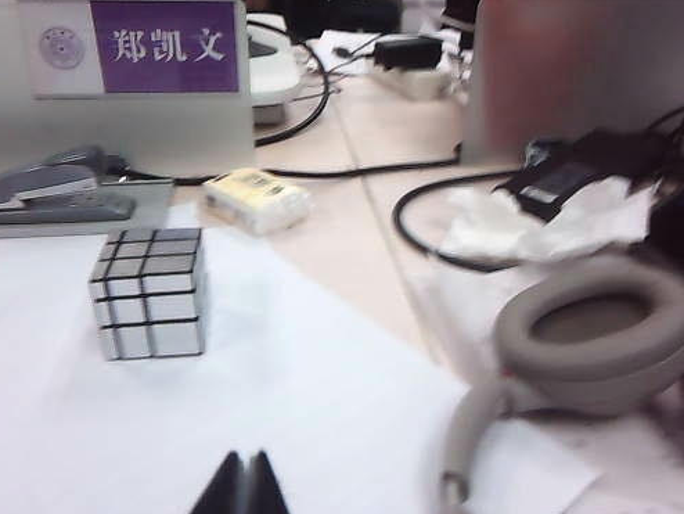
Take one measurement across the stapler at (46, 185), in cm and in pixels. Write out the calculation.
True size: about 5.2 cm
Opposite edges: (45, 159), (48, 222)
Size in the image = sqrt((48 - 45)^2 + (222 - 159)^2) = 63 px
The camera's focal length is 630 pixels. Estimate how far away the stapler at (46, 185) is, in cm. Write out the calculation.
Distance from the camera = focal length * true size / size in the image = 630 * 5.2 / 63 = 52.0 cm
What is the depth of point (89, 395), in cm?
34.7
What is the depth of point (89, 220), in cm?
52.2
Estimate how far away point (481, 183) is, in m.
0.588
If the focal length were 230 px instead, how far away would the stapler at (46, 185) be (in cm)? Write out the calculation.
Distance from the camera = focal length * true size / size in the image = 230 * 5.2 / 63 = 19.0 cm
